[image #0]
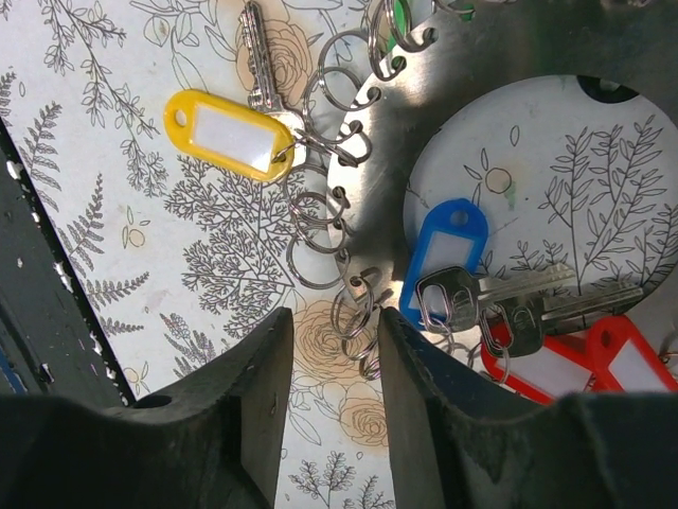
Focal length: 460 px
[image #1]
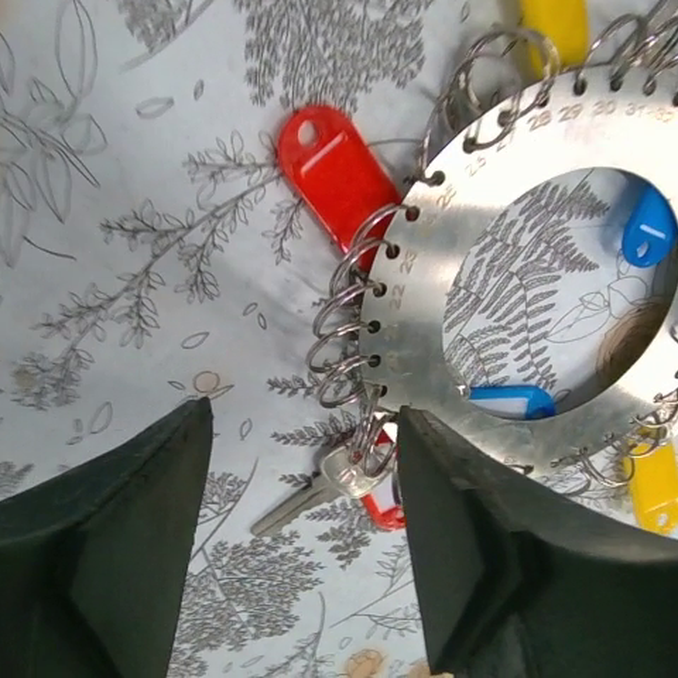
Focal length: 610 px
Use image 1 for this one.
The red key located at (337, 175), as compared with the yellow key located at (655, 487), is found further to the left in the image.
